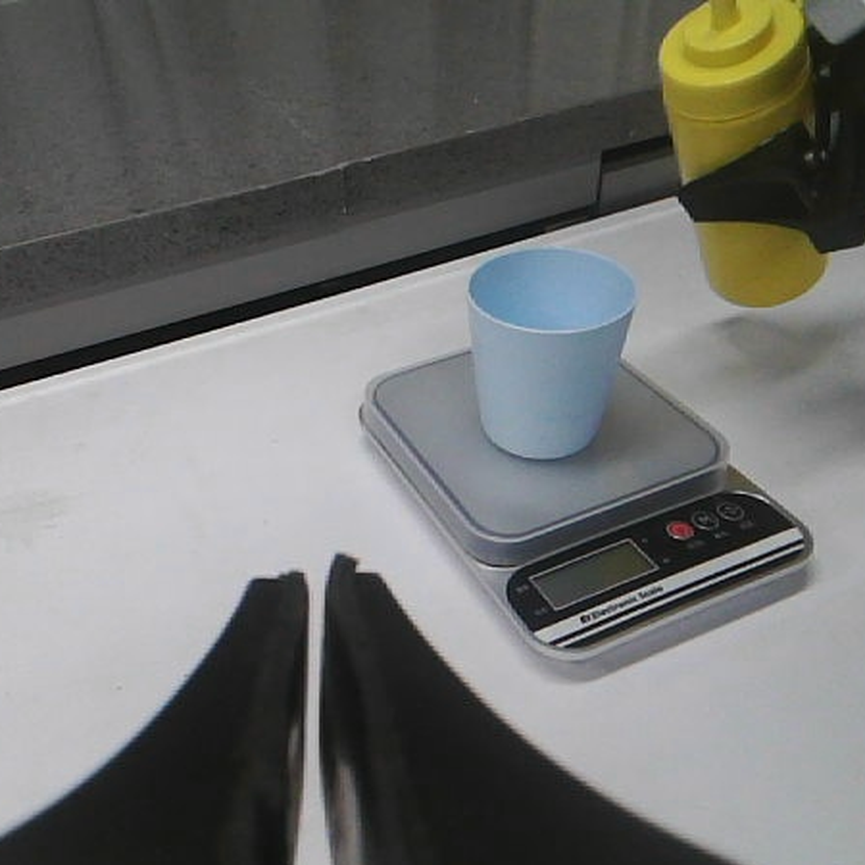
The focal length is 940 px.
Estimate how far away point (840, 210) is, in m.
0.409
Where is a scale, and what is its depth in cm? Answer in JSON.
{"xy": [619, 548], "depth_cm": 43.3}
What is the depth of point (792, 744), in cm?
37.1
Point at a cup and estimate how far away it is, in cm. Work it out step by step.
Position in the image: (550, 312)
Edge pixels: (552, 248), (552, 458)
Size in pixels = 458 - 248 = 210 px
Physical size ≈ 10.0 cm
Distance = focal length * physical size / size in pixels = 940 * 10.0 / 210 = 44.8 cm
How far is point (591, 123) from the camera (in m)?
0.672
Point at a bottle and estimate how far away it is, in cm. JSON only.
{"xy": [735, 58], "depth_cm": 41.5}
